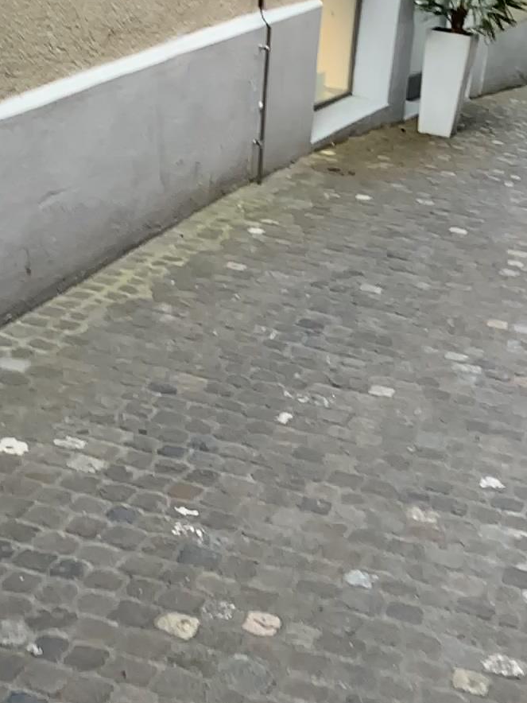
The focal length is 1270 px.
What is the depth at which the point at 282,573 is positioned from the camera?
2981 millimetres

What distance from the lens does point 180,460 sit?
3483mm

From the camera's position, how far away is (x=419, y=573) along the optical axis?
3.05m

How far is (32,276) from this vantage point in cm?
437

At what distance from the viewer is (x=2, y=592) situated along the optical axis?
2.76 metres

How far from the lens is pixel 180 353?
4.26 m

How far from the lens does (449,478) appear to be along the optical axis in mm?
3568

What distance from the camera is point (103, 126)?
15.6 feet

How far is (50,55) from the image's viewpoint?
4264 millimetres
